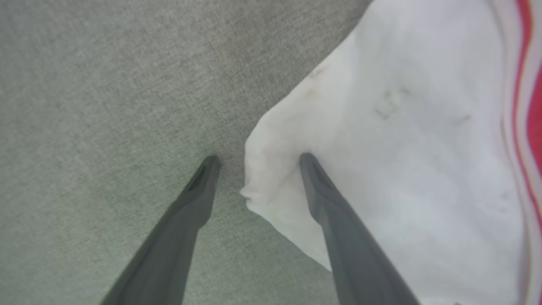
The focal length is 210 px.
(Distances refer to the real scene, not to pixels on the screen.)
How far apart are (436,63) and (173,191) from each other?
128mm

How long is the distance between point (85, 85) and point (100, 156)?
34 mm

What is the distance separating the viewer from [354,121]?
9.1cm

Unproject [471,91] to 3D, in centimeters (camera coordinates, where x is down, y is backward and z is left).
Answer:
(-2.3, -8.3, -8.6)

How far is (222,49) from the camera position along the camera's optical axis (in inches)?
3.25

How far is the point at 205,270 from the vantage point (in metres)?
0.108

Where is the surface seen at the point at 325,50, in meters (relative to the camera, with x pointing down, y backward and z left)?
(-0.037, -0.080, -0.022)

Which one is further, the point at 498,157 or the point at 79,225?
the point at 79,225

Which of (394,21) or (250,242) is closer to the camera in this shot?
(394,21)

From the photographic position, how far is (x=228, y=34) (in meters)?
0.081

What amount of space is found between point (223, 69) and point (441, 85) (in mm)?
91

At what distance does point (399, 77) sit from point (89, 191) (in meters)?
0.156

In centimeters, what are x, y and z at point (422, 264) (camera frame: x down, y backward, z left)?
(6.1, -10.1, -7.8)

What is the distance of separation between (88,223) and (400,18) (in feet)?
0.583

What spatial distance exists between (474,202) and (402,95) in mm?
63

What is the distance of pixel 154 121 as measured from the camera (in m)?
0.091

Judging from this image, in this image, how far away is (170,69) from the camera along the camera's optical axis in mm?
86

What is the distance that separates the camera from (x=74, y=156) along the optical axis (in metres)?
0.099

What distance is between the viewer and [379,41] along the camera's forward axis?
81 mm

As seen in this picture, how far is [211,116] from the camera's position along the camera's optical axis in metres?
0.089
